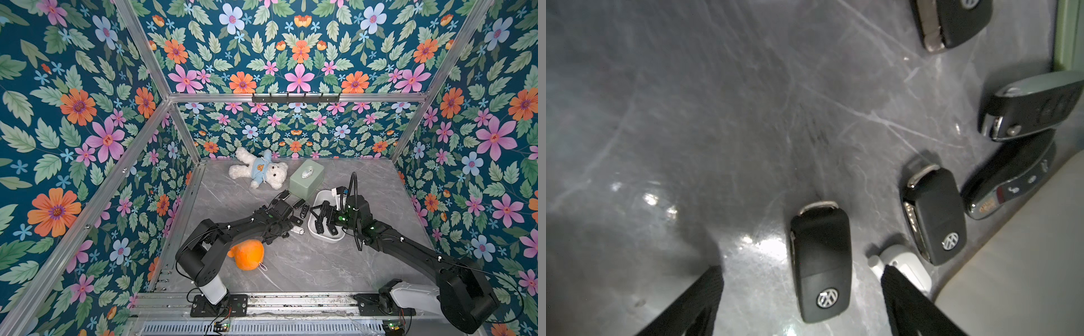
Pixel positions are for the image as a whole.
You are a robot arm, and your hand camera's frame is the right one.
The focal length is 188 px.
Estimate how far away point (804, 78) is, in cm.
9.1
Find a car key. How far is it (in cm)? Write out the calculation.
Pixel: (819, 255)
Edges: (791, 265), (851, 258)
Size in the image = √((851 - 791)² + (265 - 258)²) = 60 px
Real size ≈ 3.4 cm
Depth = focal length · real size / size in the image = 188 · 3.4 / 60 = 10.7 cm
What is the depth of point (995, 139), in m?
0.126
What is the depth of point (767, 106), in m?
0.089
